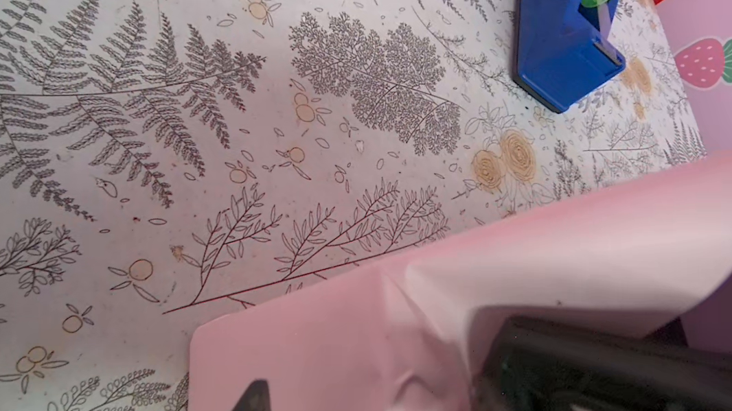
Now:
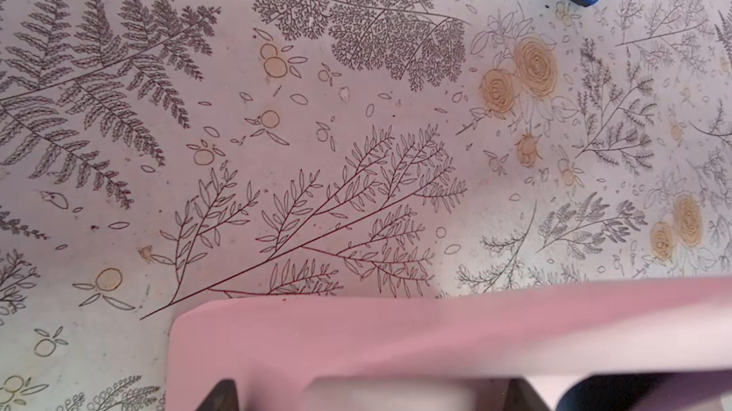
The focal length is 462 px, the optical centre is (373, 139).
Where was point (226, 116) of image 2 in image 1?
[260, 145]
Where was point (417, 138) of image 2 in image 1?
[419, 195]
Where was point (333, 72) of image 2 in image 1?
[351, 126]
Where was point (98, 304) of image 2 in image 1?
[127, 292]
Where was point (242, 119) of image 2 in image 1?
[274, 150]
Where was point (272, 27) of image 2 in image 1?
[305, 81]
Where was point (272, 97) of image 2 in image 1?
[300, 137]
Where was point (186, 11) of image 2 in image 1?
[238, 55]
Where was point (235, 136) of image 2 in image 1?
[266, 163]
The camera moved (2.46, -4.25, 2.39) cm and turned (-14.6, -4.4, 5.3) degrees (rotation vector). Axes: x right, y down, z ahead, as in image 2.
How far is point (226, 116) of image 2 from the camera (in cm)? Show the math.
In image 1: (260, 145)
Lens distortion: small
With the camera's turn undone = (260, 145) rotated by (14.6, 4.4, -5.3) degrees = (290, 35)
Shift in y = 35 - 116 = -81 px
Pixels from centre = 35 - 139 = -104 px
Depth = (focal length * move down - pixels from centre * move ahead) / shift = (462 * (-4.25) - (-104) * 2.39) / (-81) = (-1963.5 - (-248.56)) / (-81) = -1714.94 / (-81) = 21.2 cm
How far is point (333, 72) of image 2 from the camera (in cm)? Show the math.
In image 1: (351, 126)
Lens distortion: small
With the camera's turn undone = (351, 126) rotated by (14.6, 4.4, -5.3) degrees = (380, 5)
Shift in y = 5 - 72 = -67 px
Pixels from centre = 5 - 139 = -134 px
Depth = (focal length * move down - pixels from centre * move ahead) / shift = (462 * (-4.25) - (-134) * 2.39) / (-67) = (-1963.5 - (-320.26)) / (-67) = -1643.24 / (-67) = 24.5 cm
